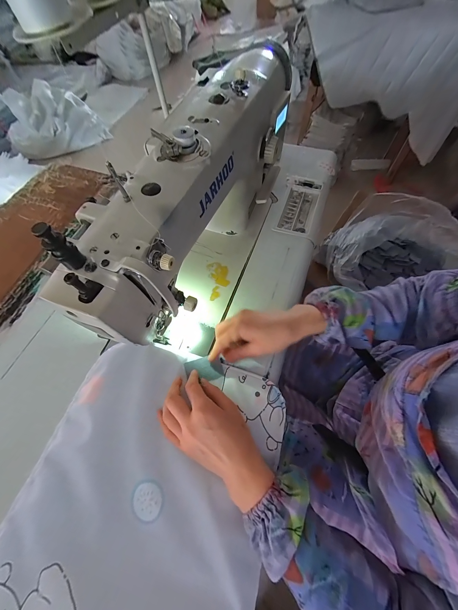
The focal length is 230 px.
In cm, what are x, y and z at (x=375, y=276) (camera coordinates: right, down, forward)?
(46.2, -9.1, 71.5)

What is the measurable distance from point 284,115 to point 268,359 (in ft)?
1.52

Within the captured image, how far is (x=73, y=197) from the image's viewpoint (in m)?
0.57

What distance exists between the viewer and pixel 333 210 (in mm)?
1542

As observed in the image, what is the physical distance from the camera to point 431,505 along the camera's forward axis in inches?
8.19

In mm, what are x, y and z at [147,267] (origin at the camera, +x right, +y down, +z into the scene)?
(-66, -31, 184)

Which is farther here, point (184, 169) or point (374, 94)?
point (374, 94)

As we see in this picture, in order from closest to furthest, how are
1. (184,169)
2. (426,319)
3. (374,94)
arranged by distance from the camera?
(184,169) < (426,319) < (374,94)

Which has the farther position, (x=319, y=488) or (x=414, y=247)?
(x=414, y=247)

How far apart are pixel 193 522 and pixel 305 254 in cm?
49.7

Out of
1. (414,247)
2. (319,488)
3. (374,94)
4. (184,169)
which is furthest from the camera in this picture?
(374,94)

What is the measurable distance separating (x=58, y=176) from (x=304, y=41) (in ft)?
8.01

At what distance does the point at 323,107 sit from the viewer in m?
1.28

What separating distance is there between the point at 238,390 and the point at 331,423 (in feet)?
0.91

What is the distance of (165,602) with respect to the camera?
0.836 ft

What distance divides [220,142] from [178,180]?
91mm

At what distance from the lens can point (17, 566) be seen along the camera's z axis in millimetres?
270

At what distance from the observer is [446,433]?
214mm

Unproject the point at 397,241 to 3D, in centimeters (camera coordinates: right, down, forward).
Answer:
(56.2, -21.1, 75.4)

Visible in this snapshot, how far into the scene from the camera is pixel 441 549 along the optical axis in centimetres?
19.4

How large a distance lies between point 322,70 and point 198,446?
5.457ft

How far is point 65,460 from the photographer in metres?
0.32

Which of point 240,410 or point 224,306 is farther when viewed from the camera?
point 224,306
